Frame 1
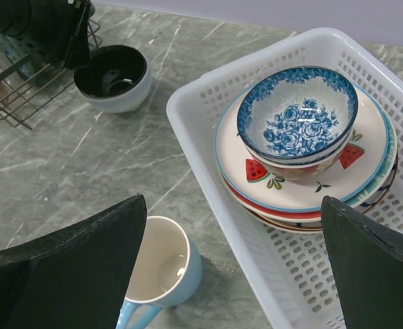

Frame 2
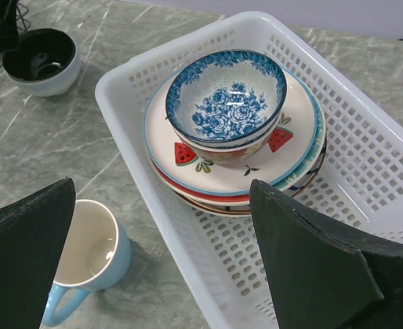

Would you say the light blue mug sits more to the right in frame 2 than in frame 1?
no

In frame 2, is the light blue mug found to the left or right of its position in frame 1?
left

